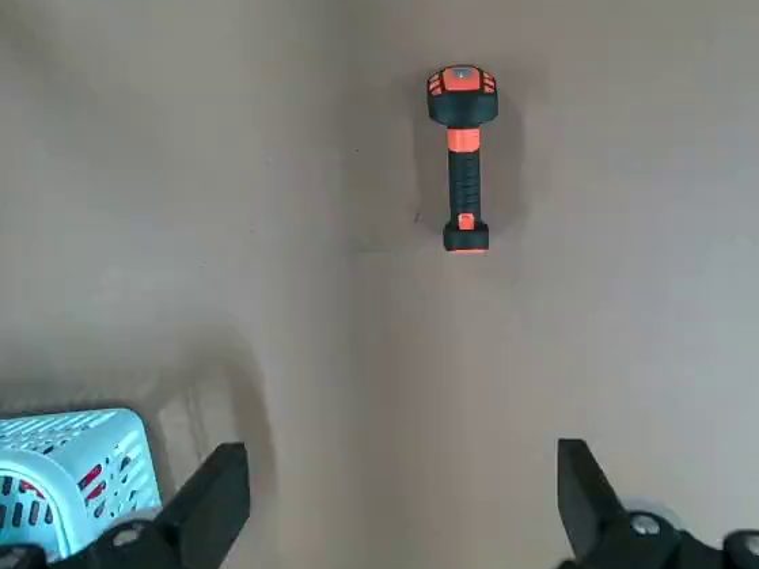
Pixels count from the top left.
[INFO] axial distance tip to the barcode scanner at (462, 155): 383 mm
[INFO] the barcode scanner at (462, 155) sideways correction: Right: 33 mm
